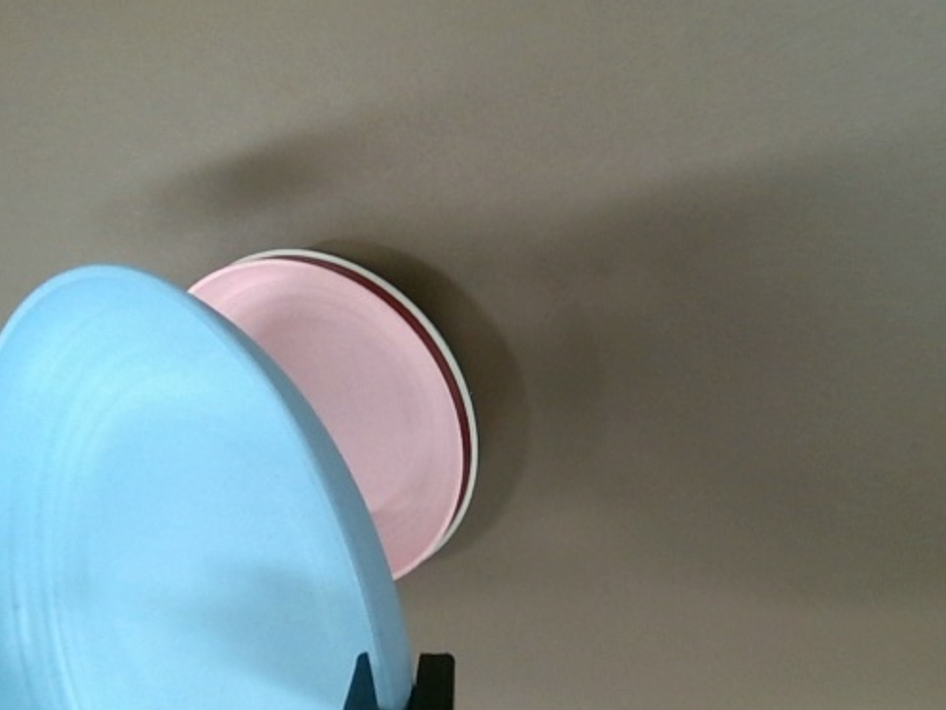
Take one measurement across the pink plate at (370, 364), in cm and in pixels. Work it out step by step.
Physical span ≈ 16.9 cm
Opposite edges: (271, 252), (462, 518)
Span in pixels = √((462 − 271)² + (518 − 252)²) = 327 px
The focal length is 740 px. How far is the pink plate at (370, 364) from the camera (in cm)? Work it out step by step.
Depth = focal length × physical span / span in pixels = 740 × 16.9 / 327 = 38.2 cm
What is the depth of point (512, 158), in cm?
34.4
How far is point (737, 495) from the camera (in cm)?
36.2
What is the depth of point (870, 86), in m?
0.281
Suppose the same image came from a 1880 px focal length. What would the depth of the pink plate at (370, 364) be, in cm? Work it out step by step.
Depth = focal length × physical span / span in pixels = 1880 × 16.9 / 327 = 97.2 cm
